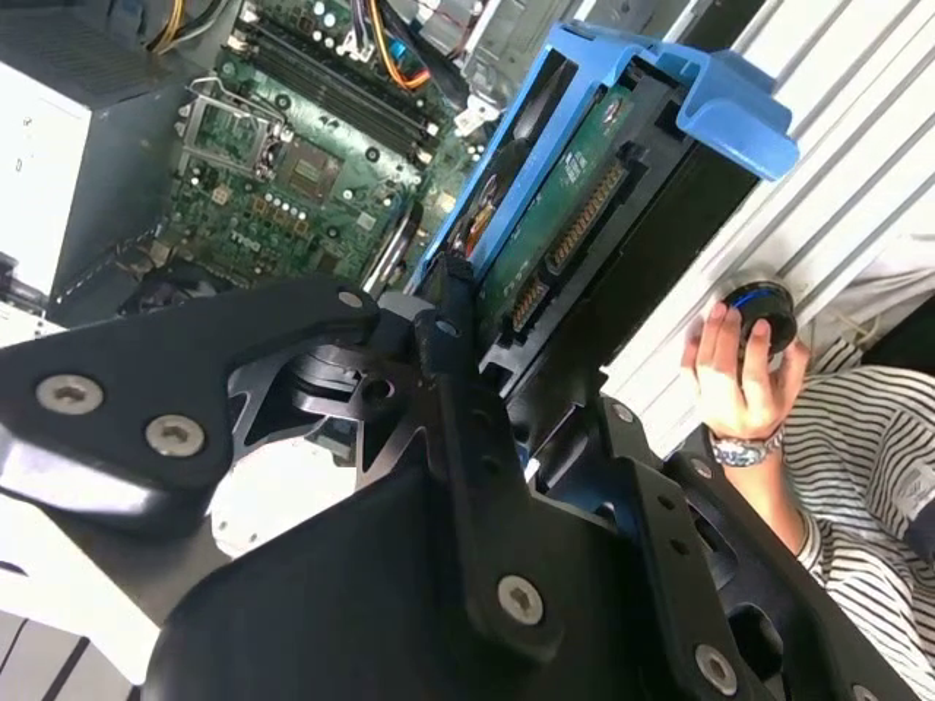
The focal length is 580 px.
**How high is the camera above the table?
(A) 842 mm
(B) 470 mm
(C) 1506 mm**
(B) 470 mm

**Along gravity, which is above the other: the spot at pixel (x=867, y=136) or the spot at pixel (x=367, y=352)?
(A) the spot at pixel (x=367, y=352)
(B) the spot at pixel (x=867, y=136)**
(A) the spot at pixel (x=367, y=352)

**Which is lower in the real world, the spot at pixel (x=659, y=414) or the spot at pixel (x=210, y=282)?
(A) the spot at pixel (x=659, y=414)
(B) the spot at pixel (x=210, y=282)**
(A) the spot at pixel (x=659, y=414)

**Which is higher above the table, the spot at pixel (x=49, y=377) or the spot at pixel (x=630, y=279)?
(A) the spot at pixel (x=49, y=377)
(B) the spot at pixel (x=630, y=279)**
(A) the spot at pixel (x=49, y=377)

